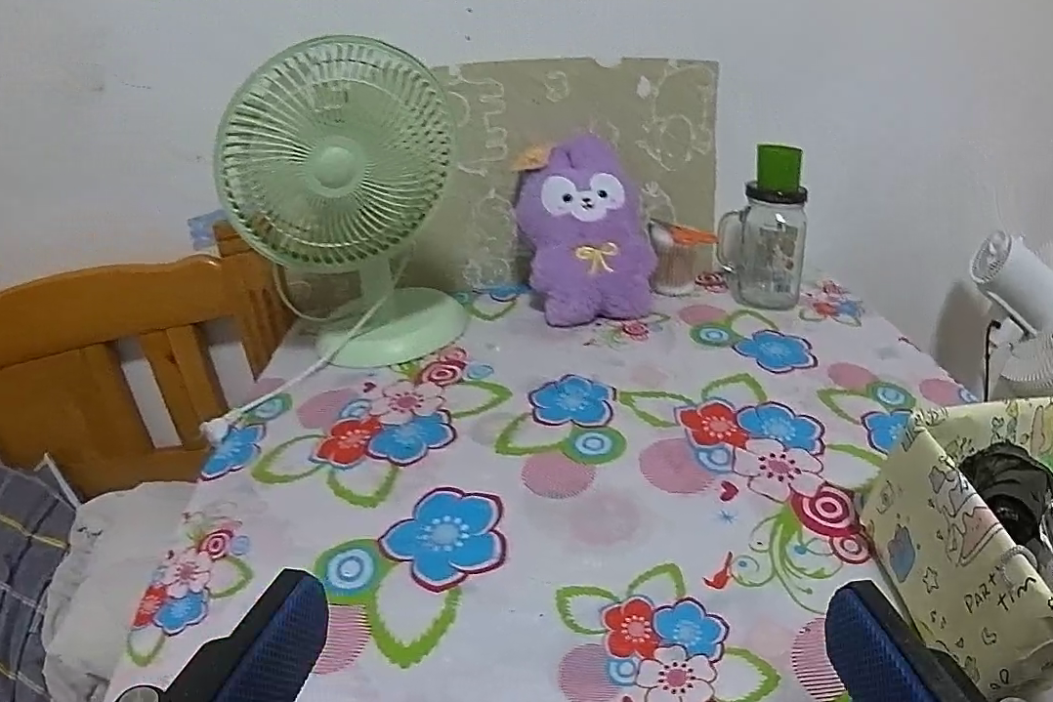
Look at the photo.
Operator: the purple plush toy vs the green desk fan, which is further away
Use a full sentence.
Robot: Between the purple plush toy and the green desk fan, the one lying at greater depth is the purple plush toy.
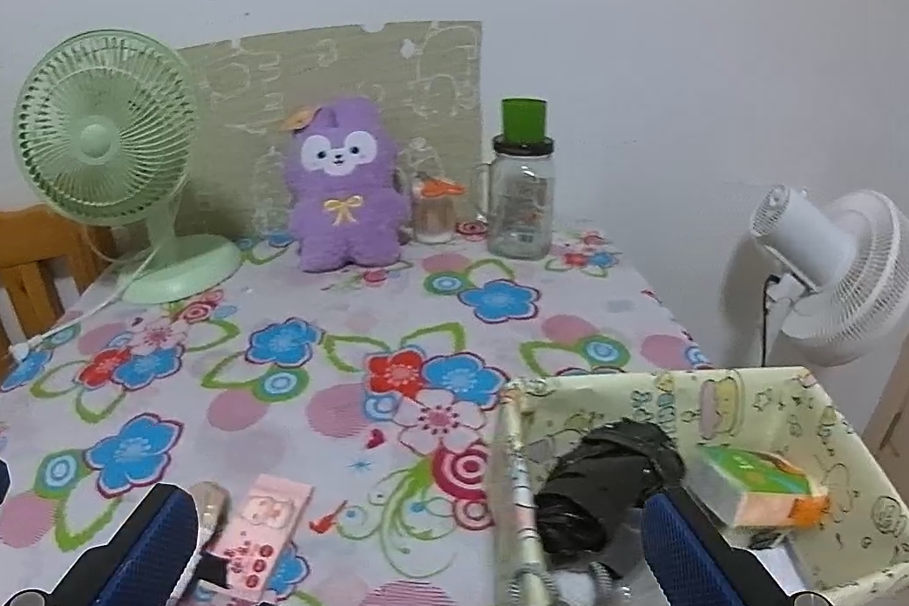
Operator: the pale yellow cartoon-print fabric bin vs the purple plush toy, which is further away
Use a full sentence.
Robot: Between the pale yellow cartoon-print fabric bin and the purple plush toy, the one lying at greater depth is the purple plush toy.
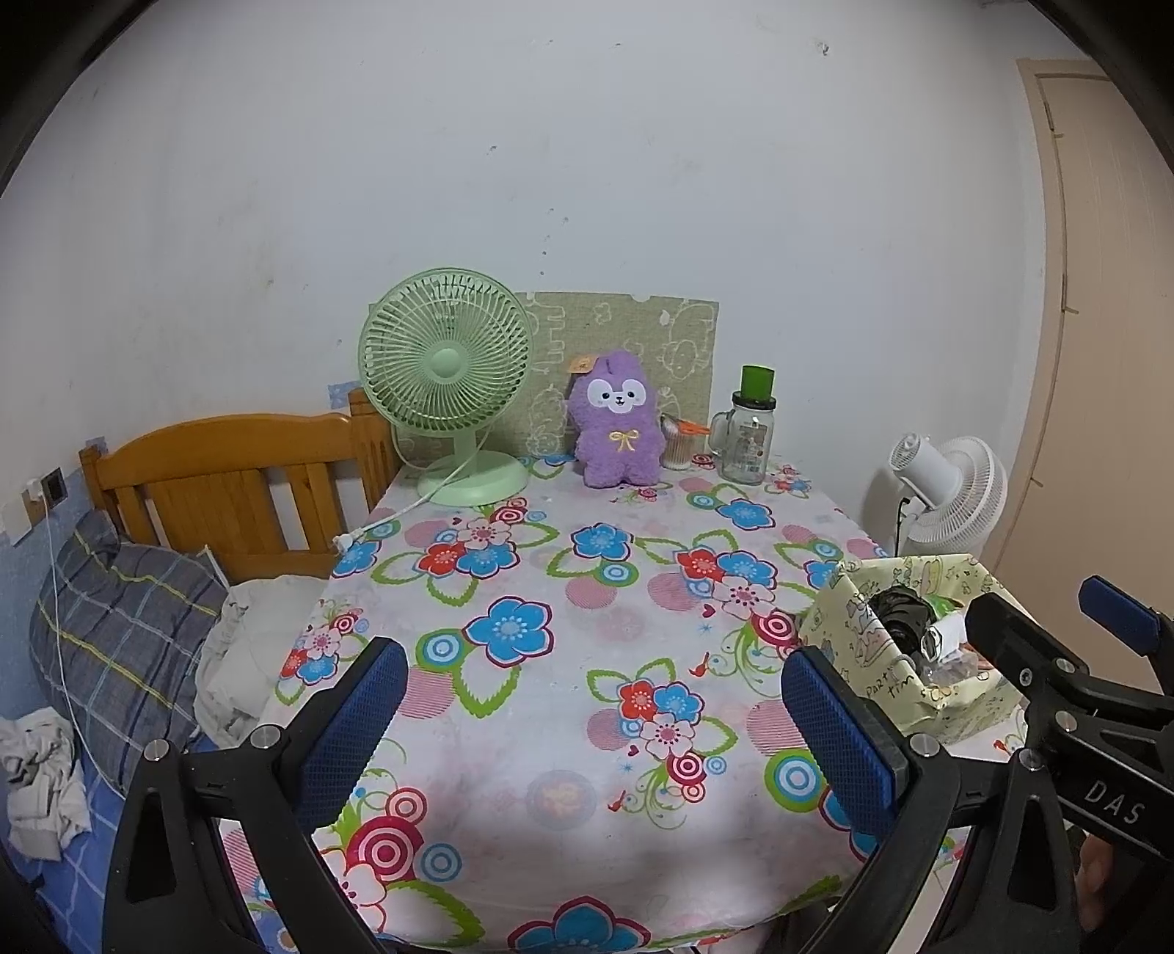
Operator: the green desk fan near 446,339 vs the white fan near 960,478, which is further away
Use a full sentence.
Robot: Between the green desk fan near 446,339 and the white fan near 960,478, the one lying at greater depth is the white fan.
